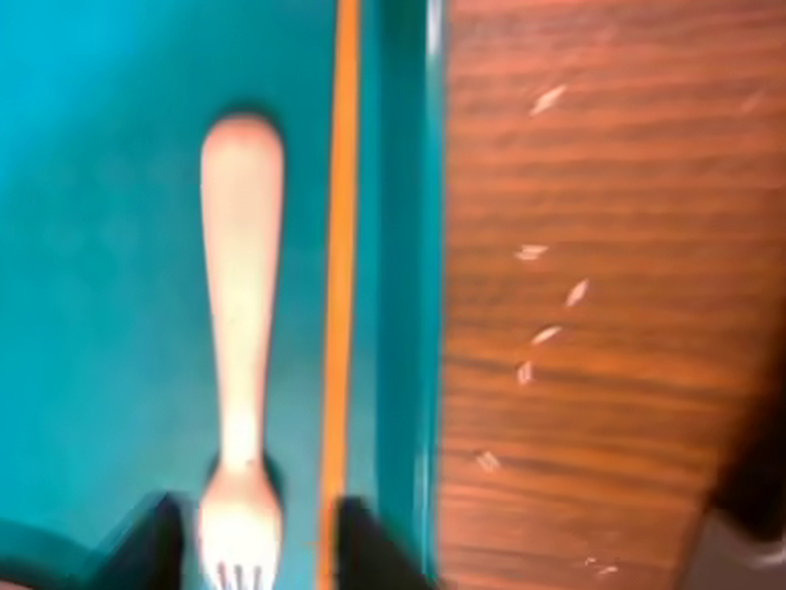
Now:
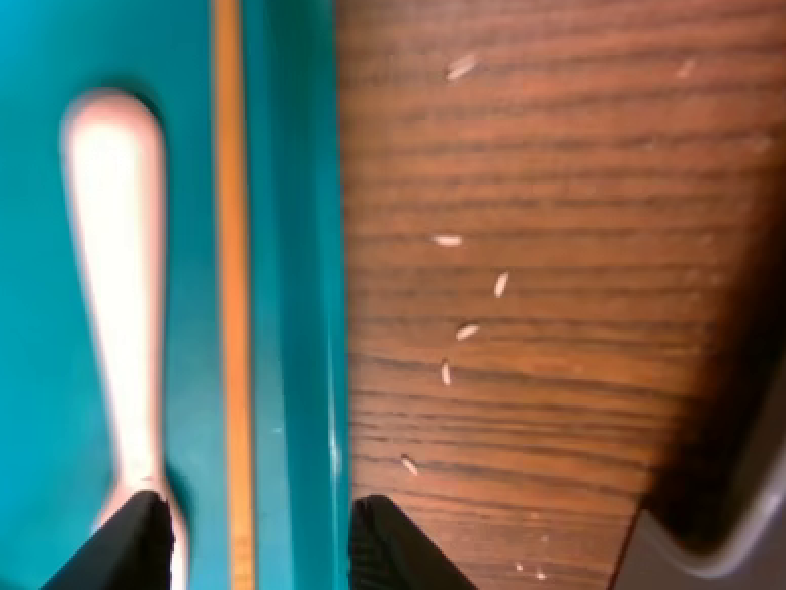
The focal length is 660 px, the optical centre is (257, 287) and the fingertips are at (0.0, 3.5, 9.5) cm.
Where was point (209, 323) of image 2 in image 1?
[315, 321]
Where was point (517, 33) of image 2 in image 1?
[599, 70]
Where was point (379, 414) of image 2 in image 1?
[462, 411]
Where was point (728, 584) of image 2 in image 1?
out of view
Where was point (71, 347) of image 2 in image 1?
[186, 345]
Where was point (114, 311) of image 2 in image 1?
[231, 309]
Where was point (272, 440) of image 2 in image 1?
[364, 434]
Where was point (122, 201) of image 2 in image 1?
[247, 211]
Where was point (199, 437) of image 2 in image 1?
[297, 428]
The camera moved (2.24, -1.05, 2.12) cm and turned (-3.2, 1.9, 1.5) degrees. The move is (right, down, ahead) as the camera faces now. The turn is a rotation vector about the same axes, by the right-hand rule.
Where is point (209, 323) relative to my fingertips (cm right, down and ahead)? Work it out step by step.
Match in image 1: (315, 321)
Lens distortion: small
Corrected for the turn = (315, 321) rotated by (3.2, -1.9, -1.5) degrees = (293, 283)
Shift in x = 293 - 209 = 84 px
Pixels from centre = 293 - 257 = 36 px
Depth = (focal length * move right - pixels from centre * move ahead) / shift = (660 * 2.24 - 36 * 2.12) / 84 = (1478.4 - 76.32) / 84 = 1402.08 / 84 = 16.7 cm
Right of the camera = (x - centre x) * depth / focal length = (209 - 257) * 16.7 / 660 = -1.2 cm
Down from the camera = (y - centre y) * depth / focal length = (323 - 287) * 16.7 / 660 = 0.9 cm
Offset = (right, down, depth) - fingertips = (-1.2, 0.9, 16.7) - (0.0, 3.5, 9.5) = (-1.2, -2.6, 7.2) cm
Would closing now pinch that exact spot? no
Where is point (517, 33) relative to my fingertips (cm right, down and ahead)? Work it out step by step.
Match in image 1: (599, 70)
Lens distortion: small
Corrected for the turn = (599, 70) rotated by (3.2, -1.9, -1.5) degrees = (572, 24)
Shift in x = 572 - 517 = 55 px
Pixels from centre = 572 - 257 = 315 px
Depth = (focal length * move right - pixels from centre * move ahead) / shift = (660 * 2.24 - 315 * 2.12) / 55 = (1478.4 - 667.8) / 55 = 810.6 / 55 = 14.7 cm
Right of the camera = (x - centre x) * depth / focal length = (517 - 257) * 14.7 / 660 = 5.8 cm
Down from the camera = (y - centre y) * depth / focal length = (33 - 287) * 14.7 / 660 = -5.7 cm
Offset = (right, down, depth) - fingertips = (5.8, -5.7, 14.7) - (0.0, 3.5, 9.5) = (5.8, -9.2, 5.2) cm
Would closing now pinch that exact spot? no
